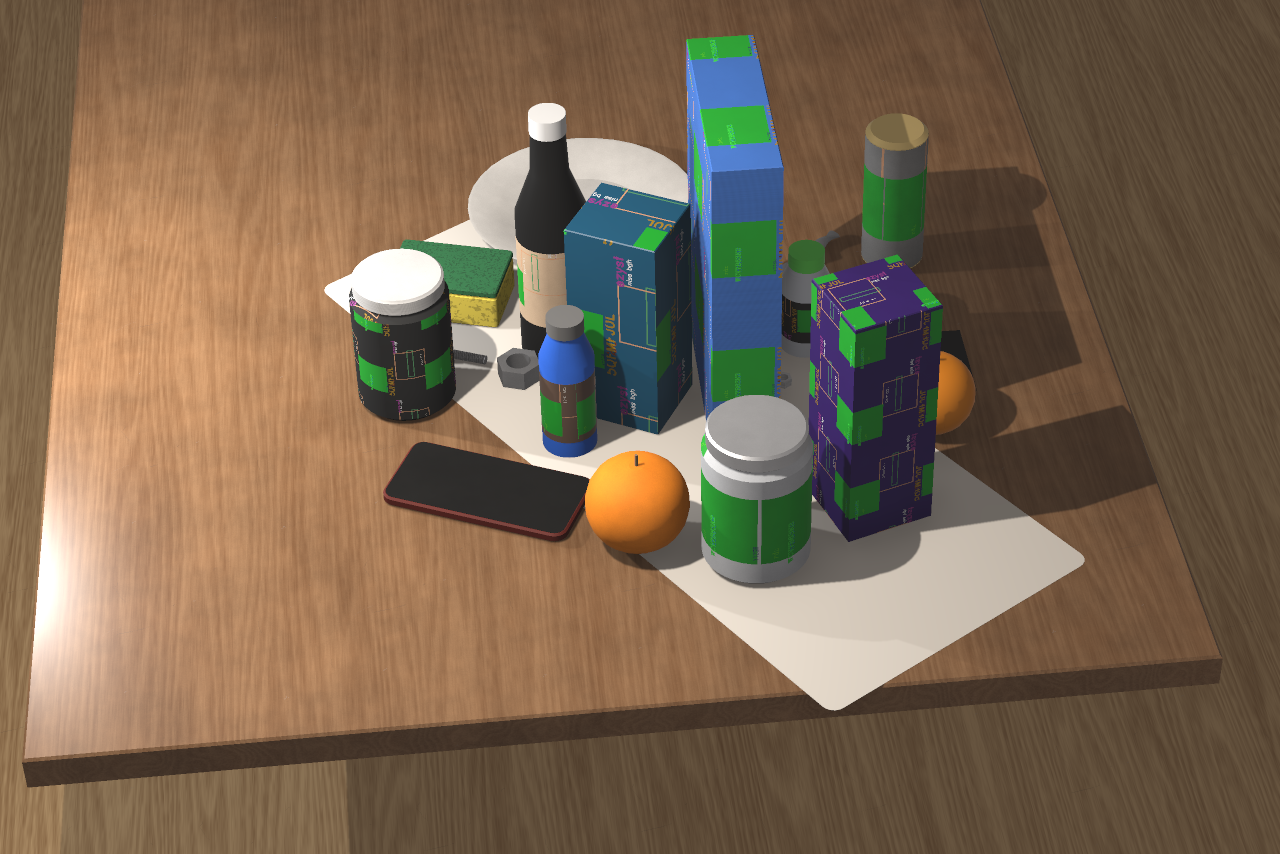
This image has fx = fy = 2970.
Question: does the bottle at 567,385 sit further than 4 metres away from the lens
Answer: No

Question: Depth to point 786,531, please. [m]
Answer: 2.23 metres

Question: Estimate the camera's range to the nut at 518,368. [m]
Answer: 2.44 metres

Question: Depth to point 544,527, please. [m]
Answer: 2.30 metres

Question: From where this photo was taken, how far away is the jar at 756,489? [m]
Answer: 2.19 metres

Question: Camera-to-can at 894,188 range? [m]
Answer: 2.50 metres

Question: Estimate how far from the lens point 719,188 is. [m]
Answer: 2.21 metres

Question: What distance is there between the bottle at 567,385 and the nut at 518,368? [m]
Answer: 0.12 metres

